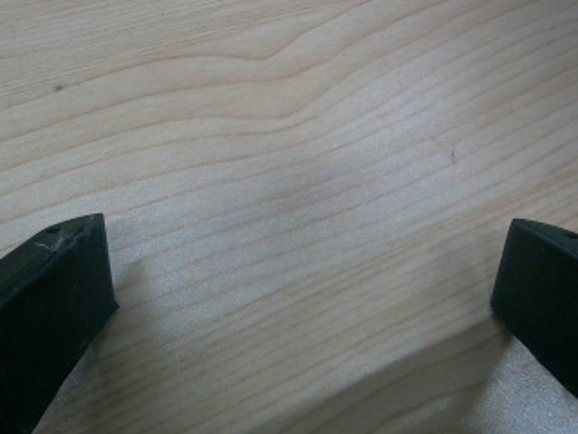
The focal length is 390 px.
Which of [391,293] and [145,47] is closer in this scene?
[391,293]

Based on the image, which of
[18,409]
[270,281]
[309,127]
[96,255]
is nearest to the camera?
[18,409]

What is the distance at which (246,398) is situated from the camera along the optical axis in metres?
0.087

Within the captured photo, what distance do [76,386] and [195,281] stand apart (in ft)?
0.116

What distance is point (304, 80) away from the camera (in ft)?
0.415

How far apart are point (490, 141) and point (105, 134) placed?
11.5 cm

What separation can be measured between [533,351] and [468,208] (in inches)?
1.59

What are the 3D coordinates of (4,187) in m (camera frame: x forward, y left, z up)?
(0.105, 0.080, 0.008)

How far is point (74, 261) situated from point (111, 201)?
3.8cm

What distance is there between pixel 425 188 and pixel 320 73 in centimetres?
5.1

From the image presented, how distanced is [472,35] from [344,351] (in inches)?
4.60

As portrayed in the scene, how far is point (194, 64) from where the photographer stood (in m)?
0.127

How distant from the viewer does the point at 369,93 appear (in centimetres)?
12.6

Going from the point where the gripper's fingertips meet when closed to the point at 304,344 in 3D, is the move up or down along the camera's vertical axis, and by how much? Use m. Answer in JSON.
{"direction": "down", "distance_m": 0.022}

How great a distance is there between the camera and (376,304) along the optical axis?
98 millimetres

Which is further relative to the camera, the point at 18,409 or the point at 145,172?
the point at 145,172

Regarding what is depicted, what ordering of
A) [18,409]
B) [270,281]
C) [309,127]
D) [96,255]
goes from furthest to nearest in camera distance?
[309,127] → [270,281] → [96,255] → [18,409]

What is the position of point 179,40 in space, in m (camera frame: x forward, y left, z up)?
(0.131, 0.037, 0.060)

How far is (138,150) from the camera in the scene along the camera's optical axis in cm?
11.2

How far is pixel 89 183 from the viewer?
0.107 meters

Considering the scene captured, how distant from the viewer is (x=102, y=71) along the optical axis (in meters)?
0.124

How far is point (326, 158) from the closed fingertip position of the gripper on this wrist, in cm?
2.6

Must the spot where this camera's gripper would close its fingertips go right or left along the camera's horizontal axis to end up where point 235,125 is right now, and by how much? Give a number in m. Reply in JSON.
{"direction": "left", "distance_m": 0.019}

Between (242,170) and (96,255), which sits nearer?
(96,255)

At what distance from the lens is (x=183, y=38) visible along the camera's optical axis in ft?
0.432

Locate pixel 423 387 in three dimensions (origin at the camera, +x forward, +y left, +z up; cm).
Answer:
(9.0, -3.0, -3.9)

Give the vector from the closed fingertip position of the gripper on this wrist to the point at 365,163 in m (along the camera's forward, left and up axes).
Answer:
(0.001, -0.019, 0.023)
